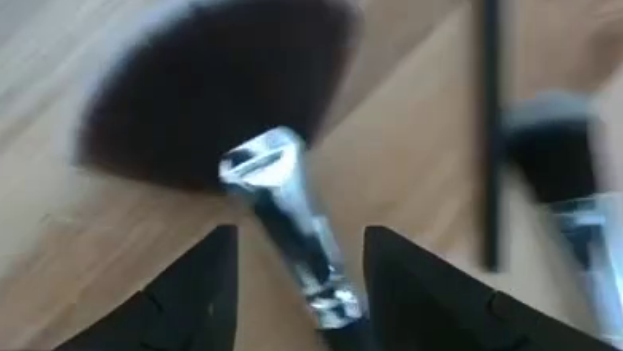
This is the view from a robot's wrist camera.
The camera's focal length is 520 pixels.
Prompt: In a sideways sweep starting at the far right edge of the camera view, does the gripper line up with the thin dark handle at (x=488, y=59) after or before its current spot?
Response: Before.

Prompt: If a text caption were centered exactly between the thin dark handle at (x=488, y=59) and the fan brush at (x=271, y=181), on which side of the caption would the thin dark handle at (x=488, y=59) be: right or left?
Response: Right.

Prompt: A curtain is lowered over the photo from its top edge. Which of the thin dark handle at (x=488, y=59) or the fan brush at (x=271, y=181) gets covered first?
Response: The thin dark handle.

